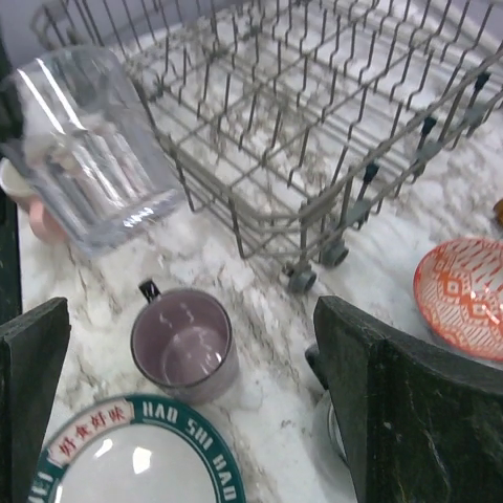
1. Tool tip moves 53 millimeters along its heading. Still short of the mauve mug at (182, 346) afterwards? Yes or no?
yes
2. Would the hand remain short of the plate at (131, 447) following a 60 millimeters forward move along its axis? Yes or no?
no
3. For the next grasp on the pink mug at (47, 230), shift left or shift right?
left
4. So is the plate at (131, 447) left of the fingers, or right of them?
left
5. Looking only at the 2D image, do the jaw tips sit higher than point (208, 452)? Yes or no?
yes
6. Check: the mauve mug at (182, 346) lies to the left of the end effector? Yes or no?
yes
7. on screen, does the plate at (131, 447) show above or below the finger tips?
below
